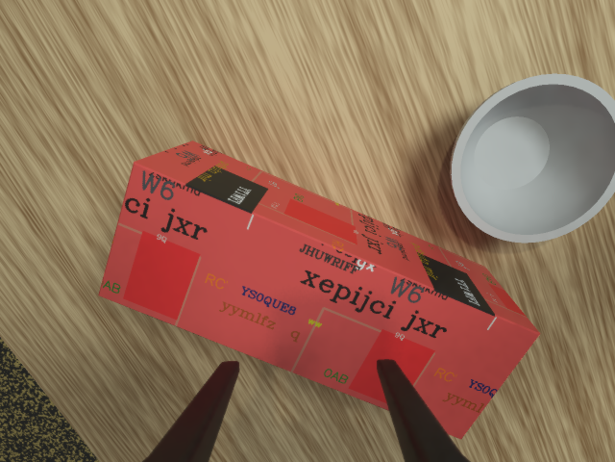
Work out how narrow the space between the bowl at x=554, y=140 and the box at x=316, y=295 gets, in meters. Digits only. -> 0.028
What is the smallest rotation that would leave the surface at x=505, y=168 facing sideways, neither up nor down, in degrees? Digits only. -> 90
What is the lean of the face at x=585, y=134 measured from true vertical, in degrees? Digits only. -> 28
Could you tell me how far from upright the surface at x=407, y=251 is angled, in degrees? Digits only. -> 0
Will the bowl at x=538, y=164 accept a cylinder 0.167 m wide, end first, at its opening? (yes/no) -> no
